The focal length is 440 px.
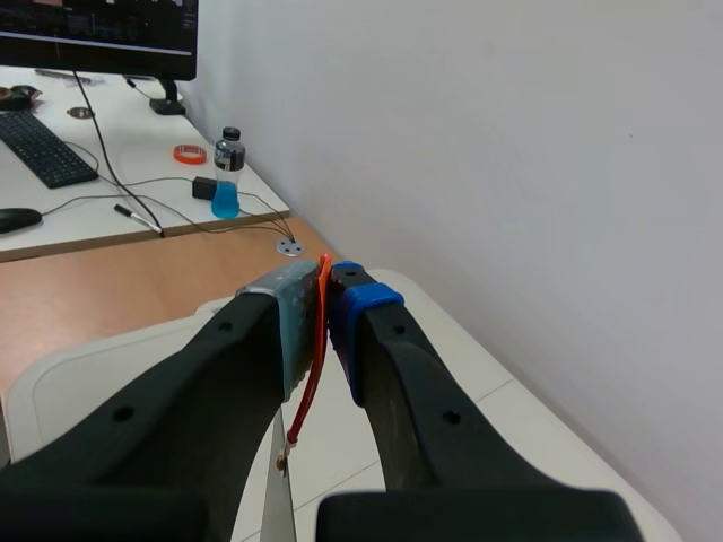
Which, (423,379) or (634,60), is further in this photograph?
(634,60)

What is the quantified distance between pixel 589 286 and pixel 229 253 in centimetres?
74.2

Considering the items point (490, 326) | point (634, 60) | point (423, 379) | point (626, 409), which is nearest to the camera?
point (423, 379)

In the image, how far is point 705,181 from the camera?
50.5 centimetres

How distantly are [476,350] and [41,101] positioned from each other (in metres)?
1.483

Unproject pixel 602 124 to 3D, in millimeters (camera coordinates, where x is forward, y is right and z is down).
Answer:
(577, 309, -189)

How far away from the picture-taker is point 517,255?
0.719 metres

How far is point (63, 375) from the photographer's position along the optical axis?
447 millimetres

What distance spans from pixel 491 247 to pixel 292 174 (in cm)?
63.7

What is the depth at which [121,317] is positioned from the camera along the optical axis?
2.591 ft

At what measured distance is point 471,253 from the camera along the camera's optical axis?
791 mm

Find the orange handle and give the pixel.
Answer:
[319, 353]

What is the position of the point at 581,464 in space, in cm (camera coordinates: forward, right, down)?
(53.7, 26.2, 24.2)

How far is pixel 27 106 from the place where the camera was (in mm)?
1262

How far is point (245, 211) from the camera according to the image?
1.142 meters

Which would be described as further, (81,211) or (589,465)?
(81,211)

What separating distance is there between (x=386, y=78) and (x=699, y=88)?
1.705 feet

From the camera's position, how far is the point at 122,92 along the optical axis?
153.2cm
